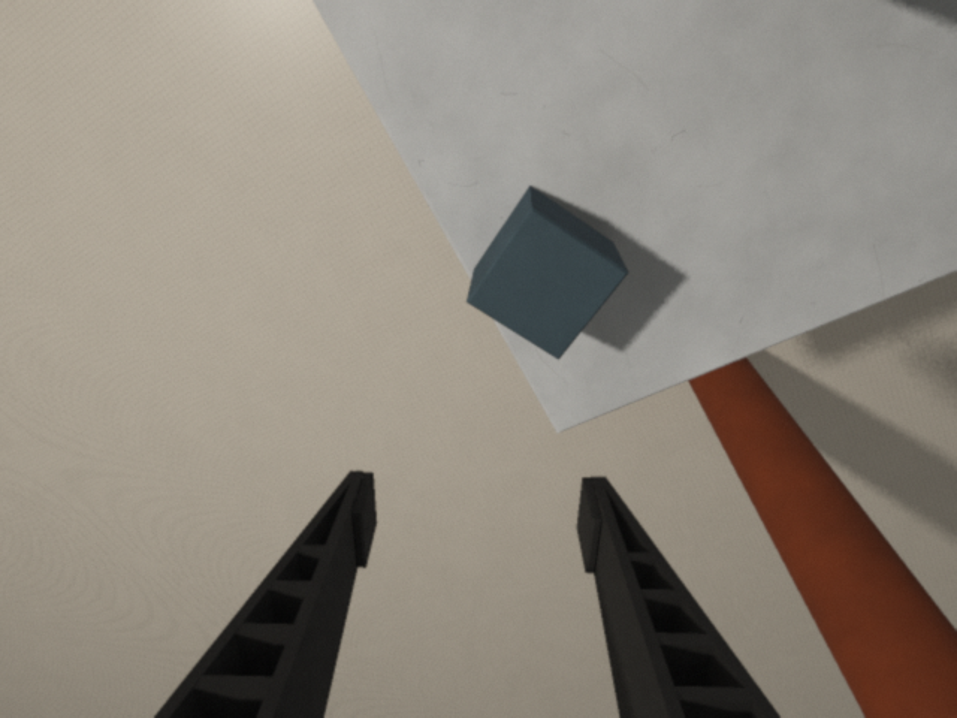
In which direction and by how much should the end effector translate sideways to align with the cube located at (546, 274)?
Something like 26mm right.
How should I move — left/right, up/down — so the gripper aims at the spot at pixel (757, 14)?
Shift it 109mm right and 107mm up.
Side offset from my fingertips to the spot at pixel (642, 62)?
That's 66mm right.
Is the spot at pixel (571, 112) to your left, gripper-wise?
No.
Looking down the gripper's axis, how far ahead of the tips is the cube located at (546, 274)?
About 126mm, forward only.
Vertically, in the tool's frame, how far is it from the tool tip's line to the cube located at (546, 274)?
Approximately 12mm up.
How far does the TCP still need to travel forward to reach the level of the spot at pixel (757, 14)?
That'd be 168mm.
